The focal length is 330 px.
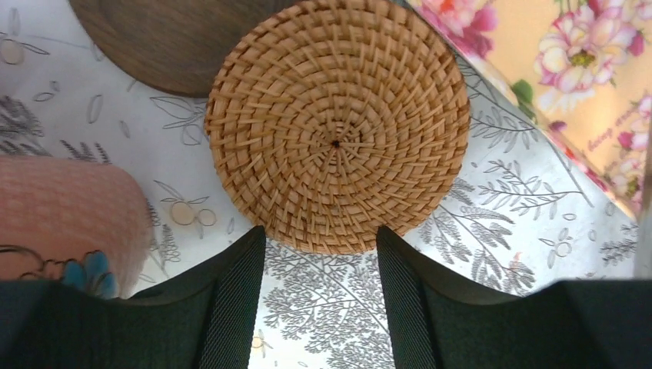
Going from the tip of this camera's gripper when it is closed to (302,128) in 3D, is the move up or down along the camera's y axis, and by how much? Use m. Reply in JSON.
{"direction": "up", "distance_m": 0.043}

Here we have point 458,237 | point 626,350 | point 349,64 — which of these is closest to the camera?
point 626,350

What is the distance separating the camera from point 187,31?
123 mm

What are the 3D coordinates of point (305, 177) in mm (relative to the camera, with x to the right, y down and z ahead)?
(-9, -4, 142)

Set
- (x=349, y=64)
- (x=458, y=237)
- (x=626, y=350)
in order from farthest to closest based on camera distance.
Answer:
(x=458, y=237) → (x=349, y=64) → (x=626, y=350)

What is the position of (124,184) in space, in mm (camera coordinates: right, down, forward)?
(-82, -1, 132)

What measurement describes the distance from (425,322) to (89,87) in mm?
151

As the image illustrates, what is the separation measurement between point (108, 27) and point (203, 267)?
98mm

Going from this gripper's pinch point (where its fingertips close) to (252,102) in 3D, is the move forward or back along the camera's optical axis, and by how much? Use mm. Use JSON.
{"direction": "back", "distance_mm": 21}

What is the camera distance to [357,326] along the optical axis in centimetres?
17.2

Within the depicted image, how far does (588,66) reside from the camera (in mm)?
138

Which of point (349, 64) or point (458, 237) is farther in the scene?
point (458, 237)

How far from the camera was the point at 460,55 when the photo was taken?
13.8 cm

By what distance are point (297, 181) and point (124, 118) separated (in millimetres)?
77

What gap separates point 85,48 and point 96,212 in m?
0.072

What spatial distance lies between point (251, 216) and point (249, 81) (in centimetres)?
5.5

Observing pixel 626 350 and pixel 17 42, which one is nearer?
pixel 626 350

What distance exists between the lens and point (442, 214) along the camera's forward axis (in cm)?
15.8

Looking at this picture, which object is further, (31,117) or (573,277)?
(573,277)

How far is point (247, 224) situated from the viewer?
153mm

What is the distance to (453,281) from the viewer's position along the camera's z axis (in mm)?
83

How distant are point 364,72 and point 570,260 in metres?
0.144

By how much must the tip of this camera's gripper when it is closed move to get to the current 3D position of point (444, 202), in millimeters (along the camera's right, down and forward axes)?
(57, -12, 7)

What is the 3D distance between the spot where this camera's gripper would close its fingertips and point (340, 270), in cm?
2.7

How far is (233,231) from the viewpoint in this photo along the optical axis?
0.153 m

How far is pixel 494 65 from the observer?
5.36 inches

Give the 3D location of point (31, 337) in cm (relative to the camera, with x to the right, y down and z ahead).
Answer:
(-3.1, 1.6, 3.5)
